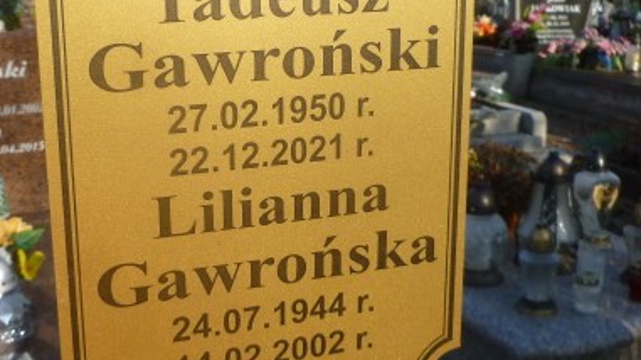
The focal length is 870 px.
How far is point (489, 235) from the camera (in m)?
2.347
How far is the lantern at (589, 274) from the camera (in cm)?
227.0
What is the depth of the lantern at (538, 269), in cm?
229.4
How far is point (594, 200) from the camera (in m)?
2.752
